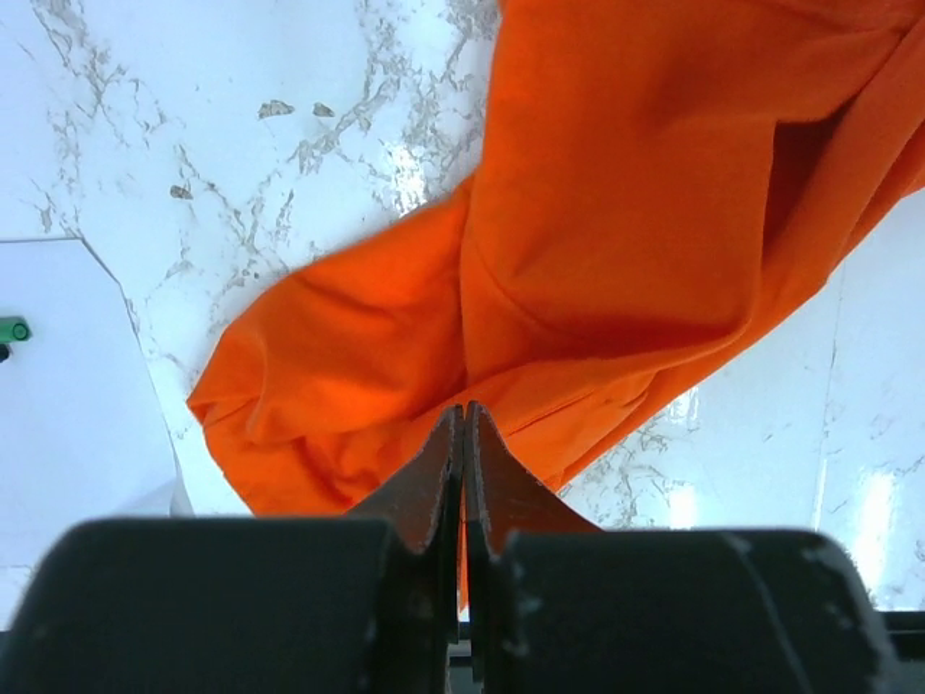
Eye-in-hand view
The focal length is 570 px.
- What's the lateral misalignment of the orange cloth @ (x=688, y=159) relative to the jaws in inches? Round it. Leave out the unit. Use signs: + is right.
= +3
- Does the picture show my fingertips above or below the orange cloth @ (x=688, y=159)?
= below
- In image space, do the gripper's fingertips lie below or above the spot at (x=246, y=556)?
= above
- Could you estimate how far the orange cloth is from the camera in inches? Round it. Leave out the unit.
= 9
